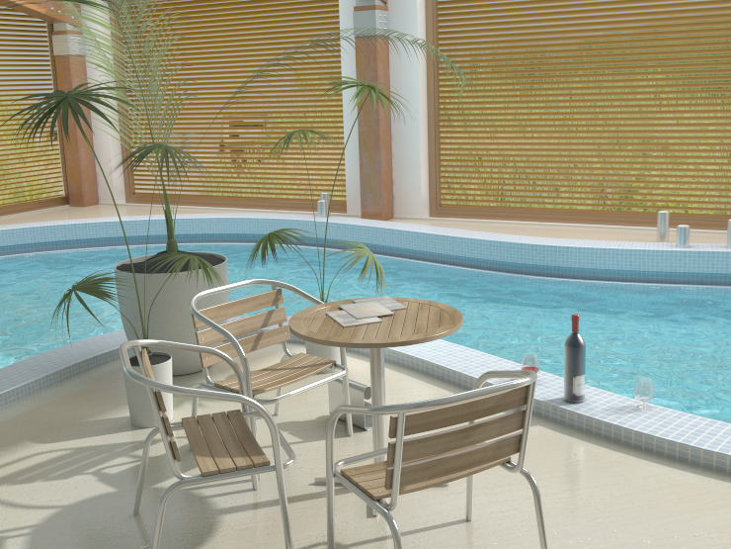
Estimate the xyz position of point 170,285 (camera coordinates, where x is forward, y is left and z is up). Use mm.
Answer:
(4919, 1093, -60)

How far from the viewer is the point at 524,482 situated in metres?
3.66

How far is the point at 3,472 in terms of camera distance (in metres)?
3.94

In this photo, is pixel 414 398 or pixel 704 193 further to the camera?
pixel 704 193

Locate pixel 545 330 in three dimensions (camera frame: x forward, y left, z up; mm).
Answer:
(6728, -1385, -432)

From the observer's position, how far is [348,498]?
3.57 metres

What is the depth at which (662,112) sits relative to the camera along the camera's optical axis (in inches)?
376

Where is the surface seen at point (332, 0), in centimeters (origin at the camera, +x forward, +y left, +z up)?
(1118, 42, 351)

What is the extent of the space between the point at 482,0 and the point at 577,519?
8.09 metres

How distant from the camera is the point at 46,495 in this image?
12.1 feet

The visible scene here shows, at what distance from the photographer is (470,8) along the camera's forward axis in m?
10.4

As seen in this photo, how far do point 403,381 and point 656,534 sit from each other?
196 centimetres

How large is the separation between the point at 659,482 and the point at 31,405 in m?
3.24

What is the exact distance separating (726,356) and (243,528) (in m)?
3.95

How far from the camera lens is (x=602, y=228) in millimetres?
9624

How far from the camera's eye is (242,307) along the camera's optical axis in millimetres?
4133

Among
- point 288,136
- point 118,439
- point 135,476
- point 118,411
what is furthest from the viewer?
point 288,136

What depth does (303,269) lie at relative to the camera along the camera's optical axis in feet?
30.5

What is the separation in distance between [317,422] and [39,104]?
6.50 feet

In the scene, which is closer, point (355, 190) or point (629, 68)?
point (629, 68)

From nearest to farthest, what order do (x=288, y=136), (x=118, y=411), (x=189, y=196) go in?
(x=118, y=411) < (x=288, y=136) < (x=189, y=196)

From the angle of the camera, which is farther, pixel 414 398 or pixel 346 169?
pixel 346 169

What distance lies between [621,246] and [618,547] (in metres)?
5.38
